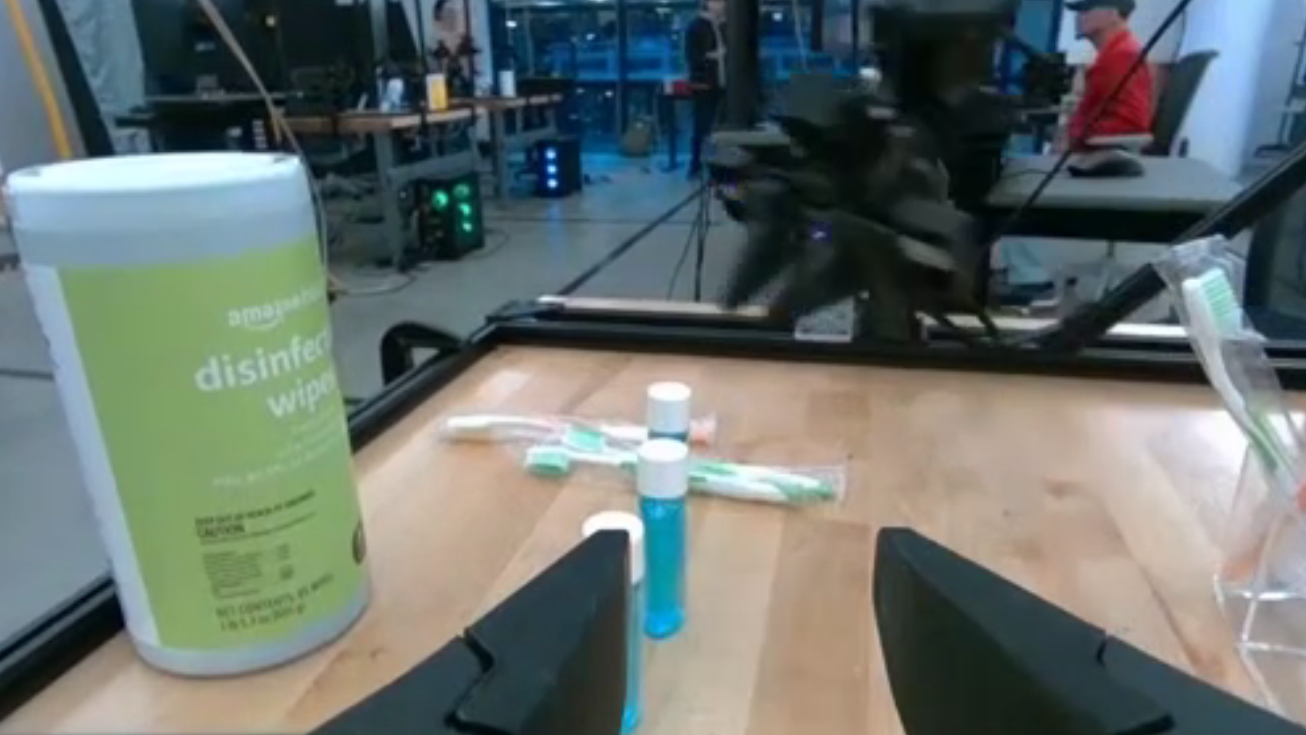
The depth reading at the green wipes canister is 311 mm.
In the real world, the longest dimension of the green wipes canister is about 221 mm.
